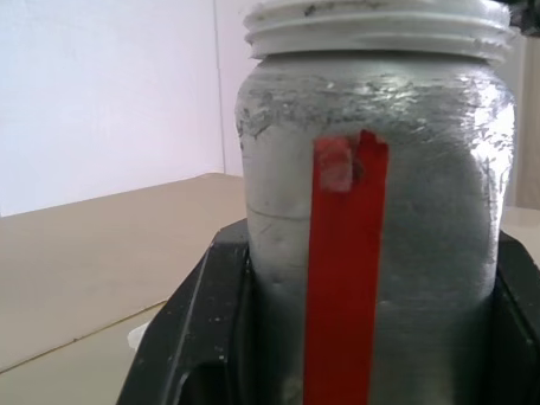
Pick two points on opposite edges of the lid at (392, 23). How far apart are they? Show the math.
True span: about 3.7 cm
Opposite edges: (244, 21), (508, 25)
Apparent span = sqrt((508 - 244)^2 + (25 - 21)^2) = 264 px
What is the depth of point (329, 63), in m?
0.061
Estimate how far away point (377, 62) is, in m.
0.060
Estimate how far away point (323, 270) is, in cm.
6.0
